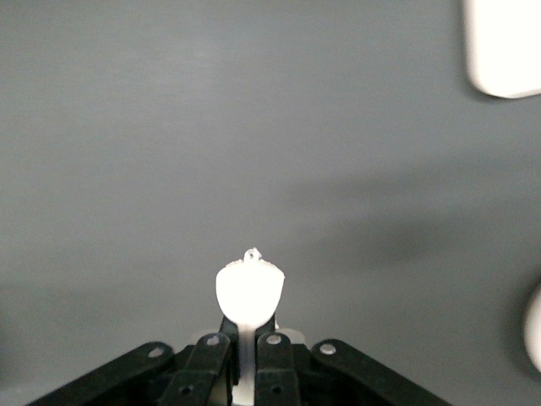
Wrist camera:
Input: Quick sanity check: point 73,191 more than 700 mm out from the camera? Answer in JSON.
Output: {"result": false}
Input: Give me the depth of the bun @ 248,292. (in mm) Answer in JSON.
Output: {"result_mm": 141}
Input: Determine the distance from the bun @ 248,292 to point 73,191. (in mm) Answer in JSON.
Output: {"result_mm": 351}
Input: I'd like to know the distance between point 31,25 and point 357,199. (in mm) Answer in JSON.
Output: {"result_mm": 409}
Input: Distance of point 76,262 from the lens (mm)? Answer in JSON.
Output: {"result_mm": 420}
